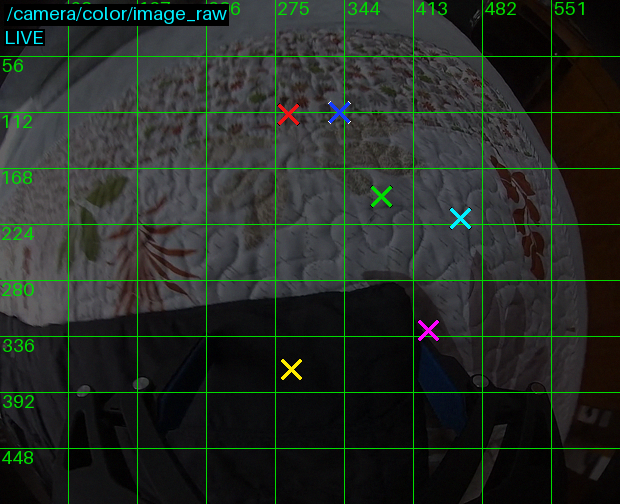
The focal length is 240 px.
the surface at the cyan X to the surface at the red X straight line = 150 mm
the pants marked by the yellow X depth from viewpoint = 119 mm
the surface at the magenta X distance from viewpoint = 127 mm
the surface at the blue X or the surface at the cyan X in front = The surface at the cyan X
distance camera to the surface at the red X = 161 mm
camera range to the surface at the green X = 143 mm
